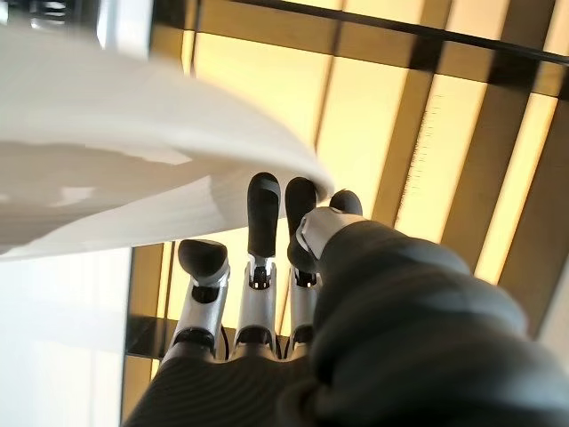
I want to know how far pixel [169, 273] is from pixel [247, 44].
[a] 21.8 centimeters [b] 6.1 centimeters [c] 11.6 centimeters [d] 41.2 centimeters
[d] 41.2 centimeters

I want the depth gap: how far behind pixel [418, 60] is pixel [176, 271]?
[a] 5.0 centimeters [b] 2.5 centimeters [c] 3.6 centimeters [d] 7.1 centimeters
[d] 7.1 centimeters

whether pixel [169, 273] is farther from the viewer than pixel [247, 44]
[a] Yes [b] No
[a] Yes

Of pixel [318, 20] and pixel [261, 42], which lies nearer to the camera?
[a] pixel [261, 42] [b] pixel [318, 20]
[b] pixel [318, 20]

